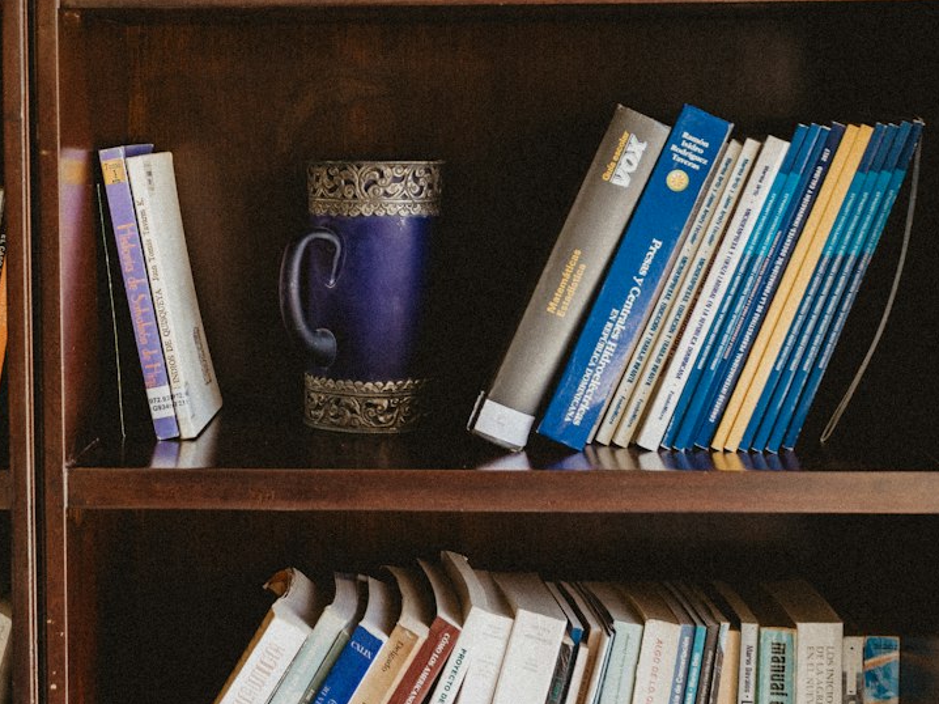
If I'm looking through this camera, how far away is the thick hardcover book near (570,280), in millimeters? That's 1270mm.
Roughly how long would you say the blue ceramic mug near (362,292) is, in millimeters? Looks like 182mm.
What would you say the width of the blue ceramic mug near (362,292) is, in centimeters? I'd say 9.6cm.
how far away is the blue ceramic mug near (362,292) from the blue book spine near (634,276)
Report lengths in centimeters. Roughly 18.0cm in a straight line.
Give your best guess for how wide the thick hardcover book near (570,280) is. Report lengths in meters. Close to 0.036m.
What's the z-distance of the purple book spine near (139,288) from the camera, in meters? Estimated at 1.294m.
